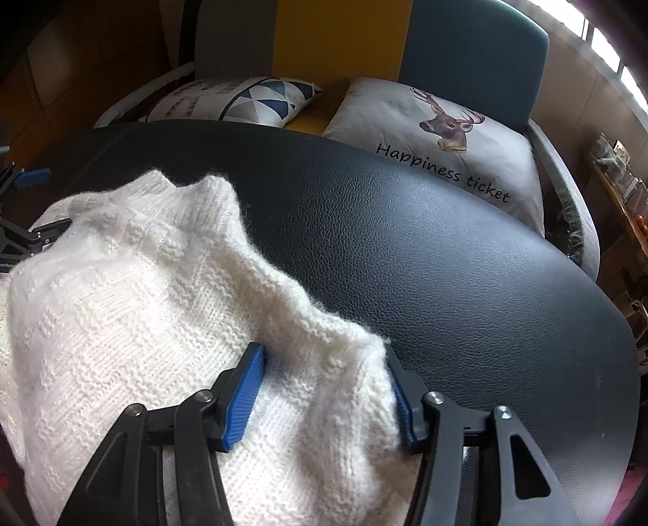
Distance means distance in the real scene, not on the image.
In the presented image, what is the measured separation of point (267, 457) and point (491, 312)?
161 mm

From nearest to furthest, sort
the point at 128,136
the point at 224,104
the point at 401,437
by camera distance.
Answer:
the point at 401,437
the point at 128,136
the point at 224,104

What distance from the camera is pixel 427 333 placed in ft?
0.443

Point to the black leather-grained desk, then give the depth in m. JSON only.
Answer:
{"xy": [425, 259], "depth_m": 0.158}

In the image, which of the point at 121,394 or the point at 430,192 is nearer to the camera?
the point at 121,394

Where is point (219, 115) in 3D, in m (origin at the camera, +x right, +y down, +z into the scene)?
(-0.224, -0.379, 0.443)

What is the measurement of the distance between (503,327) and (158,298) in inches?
8.55

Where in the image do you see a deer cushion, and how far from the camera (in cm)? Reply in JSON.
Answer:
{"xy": [442, 134], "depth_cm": 37.5}

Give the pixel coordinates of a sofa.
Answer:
(474,53)

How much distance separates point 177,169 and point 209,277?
6.17 inches

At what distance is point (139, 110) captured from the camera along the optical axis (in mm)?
502

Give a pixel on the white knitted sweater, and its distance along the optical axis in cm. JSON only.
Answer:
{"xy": [134, 308], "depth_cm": 10.8}

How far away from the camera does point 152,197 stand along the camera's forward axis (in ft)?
0.508

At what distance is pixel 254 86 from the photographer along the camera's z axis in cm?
46.7

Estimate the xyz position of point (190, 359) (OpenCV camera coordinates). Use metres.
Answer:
(-0.059, 0.036, 0.101)

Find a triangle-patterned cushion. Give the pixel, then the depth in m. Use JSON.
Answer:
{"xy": [243, 99], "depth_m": 0.443}

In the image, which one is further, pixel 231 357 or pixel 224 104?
pixel 224 104

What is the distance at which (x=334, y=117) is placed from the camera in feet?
1.458

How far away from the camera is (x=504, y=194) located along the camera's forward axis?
362 millimetres

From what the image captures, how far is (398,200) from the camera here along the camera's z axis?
7.17 inches

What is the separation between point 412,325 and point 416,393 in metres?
0.067

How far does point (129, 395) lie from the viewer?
0.270 ft
